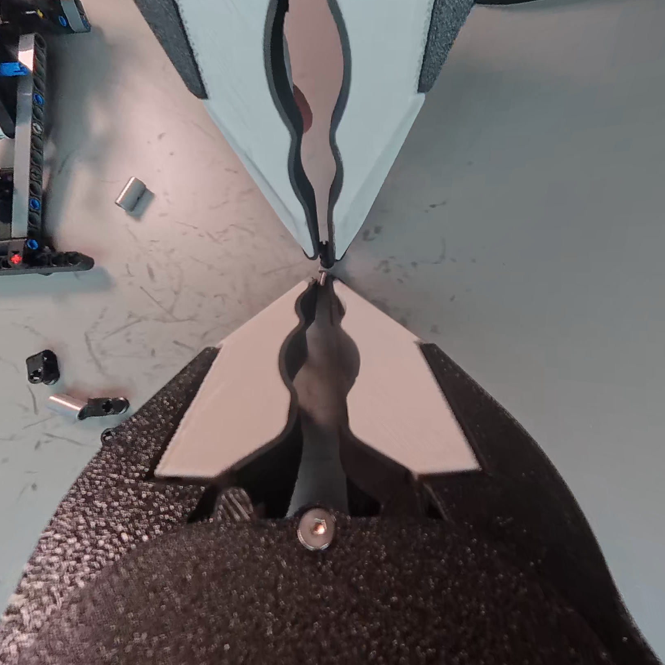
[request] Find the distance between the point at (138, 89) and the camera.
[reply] ~18.0 centimetres
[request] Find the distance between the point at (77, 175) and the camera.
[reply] ~17.3 centimetres
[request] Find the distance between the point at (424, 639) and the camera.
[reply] ~4.3 centimetres
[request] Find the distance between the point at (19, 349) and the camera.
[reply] ~15.8 centimetres
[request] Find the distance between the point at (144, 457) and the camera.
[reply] ~6.7 centimetres
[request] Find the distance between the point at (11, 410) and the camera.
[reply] ~15.3 centimetres
